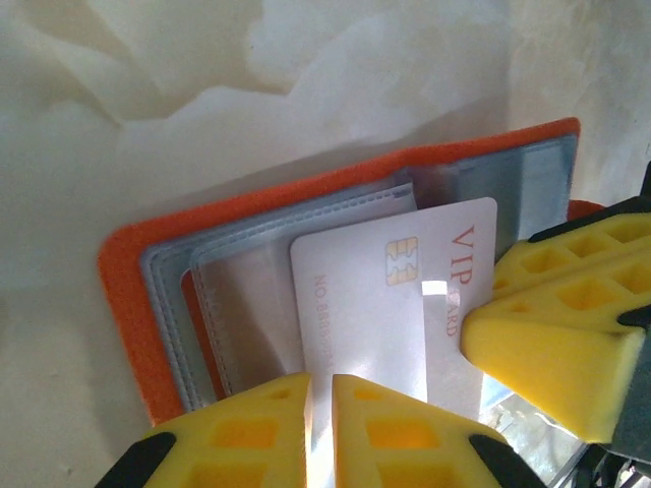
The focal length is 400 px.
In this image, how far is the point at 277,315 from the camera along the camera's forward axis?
8.8cm

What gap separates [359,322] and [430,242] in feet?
0.09

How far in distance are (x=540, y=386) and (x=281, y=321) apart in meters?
0.07

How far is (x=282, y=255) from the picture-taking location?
0.280 feet

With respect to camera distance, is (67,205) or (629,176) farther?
(629,176)

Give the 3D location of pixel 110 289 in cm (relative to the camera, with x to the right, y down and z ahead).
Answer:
(-3.8, 0.8, 7.3)

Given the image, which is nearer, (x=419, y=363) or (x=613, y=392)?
(x=613, y=392)

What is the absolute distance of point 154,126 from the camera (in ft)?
0.23

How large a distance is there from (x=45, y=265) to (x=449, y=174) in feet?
0.29

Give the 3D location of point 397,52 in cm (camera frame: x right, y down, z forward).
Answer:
(2.0, -4.9, 10.1)

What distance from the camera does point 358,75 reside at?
0.10m

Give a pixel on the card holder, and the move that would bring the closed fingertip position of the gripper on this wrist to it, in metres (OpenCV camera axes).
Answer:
(127,295), offset (-0.037, -0.025, -0.019)

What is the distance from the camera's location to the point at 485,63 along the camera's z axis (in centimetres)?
12.3

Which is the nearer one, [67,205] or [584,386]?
[67,205]

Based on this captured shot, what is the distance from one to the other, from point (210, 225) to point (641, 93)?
0.779 feet

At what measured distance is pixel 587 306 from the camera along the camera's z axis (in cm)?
9.9

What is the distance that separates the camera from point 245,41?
77mm

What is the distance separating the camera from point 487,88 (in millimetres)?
126
